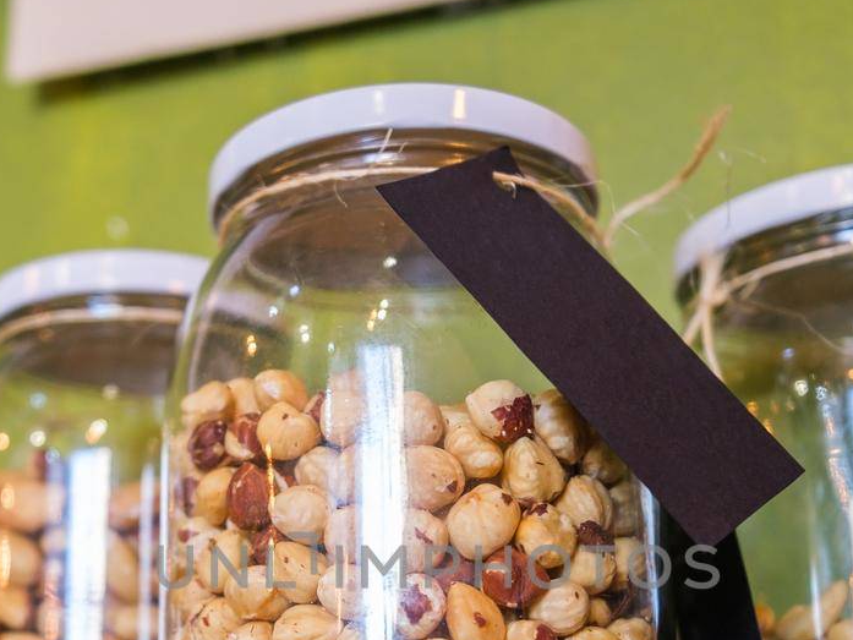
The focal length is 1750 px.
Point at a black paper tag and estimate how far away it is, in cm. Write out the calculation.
Position in the image: (599, 342)
Edge pixels: (430, 173), (759, 506)
Apparent span = √((759 - 430)² + (506 - 173)²) = 468 px
Real span ≈ 10.1 cm
Distance = focal length · real span / apparent span = 1750 · 10.1 / 468 = 37.8 cm
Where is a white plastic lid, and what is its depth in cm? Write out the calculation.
Position in the image: (397, 116)
Edge pixels: (217, 152), (580, 132)
Apparent span = √((580 - 217)² + (152 - 132)²) = 364 px
Real span ≈ 8.5 cm
Distance = focal length · real span / apparent span = 1750 · 8.5 / 364 = 40.9 cm
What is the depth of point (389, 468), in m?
0.385
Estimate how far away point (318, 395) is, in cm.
39.8
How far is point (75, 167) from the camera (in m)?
0.652
